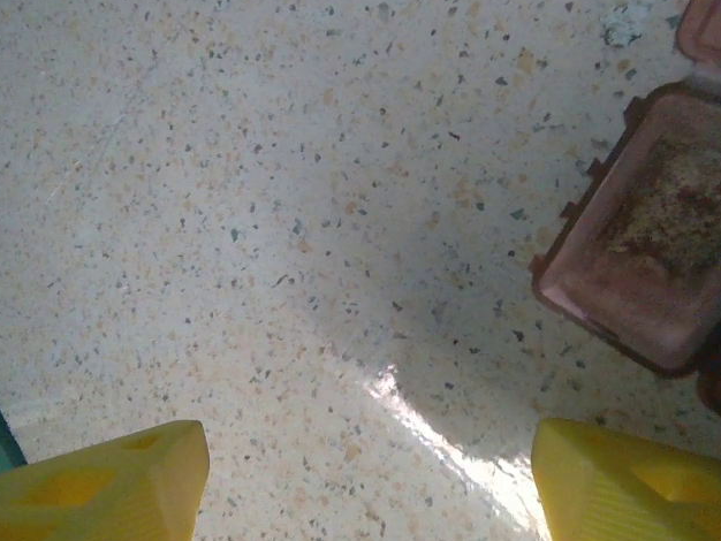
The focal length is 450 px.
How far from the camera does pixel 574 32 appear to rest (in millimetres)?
91

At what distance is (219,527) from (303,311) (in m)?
0.090

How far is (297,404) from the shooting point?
0.136 metres

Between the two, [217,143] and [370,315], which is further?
[217,143]

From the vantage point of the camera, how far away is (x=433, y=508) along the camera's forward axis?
0.369 ft

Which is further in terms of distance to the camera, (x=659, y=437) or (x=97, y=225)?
(x=97, y=225)

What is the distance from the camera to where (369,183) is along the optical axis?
0.119 meters

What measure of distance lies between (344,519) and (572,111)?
4.74 inches

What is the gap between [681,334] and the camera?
0.083 meters

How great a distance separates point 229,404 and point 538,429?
10.3 centimetres

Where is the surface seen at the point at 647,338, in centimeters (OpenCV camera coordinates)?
(5.6, 1.3, 8.6)

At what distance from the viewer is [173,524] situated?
0.078 m

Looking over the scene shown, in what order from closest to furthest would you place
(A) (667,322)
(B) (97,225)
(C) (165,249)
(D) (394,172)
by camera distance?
(A) (667,322), (D) (394,172), (C) (165,249), (B) (97,225)

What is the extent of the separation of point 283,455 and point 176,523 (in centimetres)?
6.3

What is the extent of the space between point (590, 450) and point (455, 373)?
38 mm

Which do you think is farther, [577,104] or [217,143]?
[217,143]

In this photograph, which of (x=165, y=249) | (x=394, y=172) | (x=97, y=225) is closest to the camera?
(x=394, y=172)

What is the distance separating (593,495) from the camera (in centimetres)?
7.0

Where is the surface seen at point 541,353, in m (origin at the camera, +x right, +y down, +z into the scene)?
(0.039, 0.018, 0.097)

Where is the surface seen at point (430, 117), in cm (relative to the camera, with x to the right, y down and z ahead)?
(1.7, -3.7, 10.9)

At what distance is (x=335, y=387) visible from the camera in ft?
0.420

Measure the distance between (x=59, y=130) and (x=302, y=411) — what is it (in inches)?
7.16

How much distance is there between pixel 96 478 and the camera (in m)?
0.070
